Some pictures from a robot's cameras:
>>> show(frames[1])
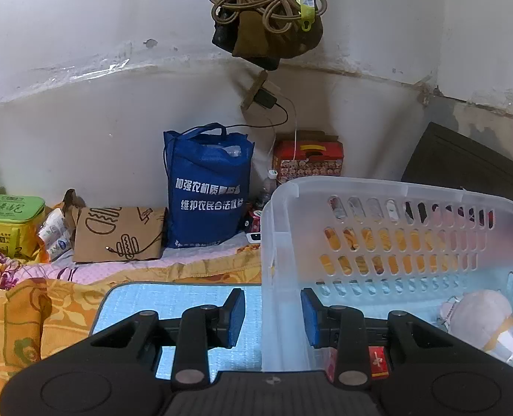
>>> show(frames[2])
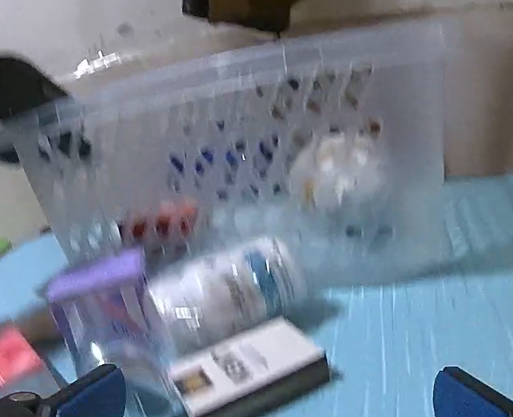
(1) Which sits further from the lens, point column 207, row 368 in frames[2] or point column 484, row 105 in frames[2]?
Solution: Seen from the camera, of point column 484, row 105 in frames[2] and point column 207, row 368 in frames[2] the further one is point column 484, row 105 in frames[2].
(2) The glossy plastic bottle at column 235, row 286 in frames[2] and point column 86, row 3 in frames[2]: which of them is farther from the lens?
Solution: Between the glossy plastic bottle at column 235, row 286 in frames[2] and point column 86, row 3 in frames[2], the greater distance from the camera belongs to point column 86, row 3 in frames[2].
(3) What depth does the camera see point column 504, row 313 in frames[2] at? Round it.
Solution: From where the picture was taken, point column 504, row 313 in frames[2] is about 20 centimeters away.
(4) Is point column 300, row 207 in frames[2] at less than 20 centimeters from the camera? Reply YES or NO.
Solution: NO
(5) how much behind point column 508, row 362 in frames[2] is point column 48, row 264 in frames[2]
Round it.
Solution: The camera's distance to point column 48, row 264 in frames[2] is greater than its distance to point column 508, row 362 in frames[2] by 24 centimeters.
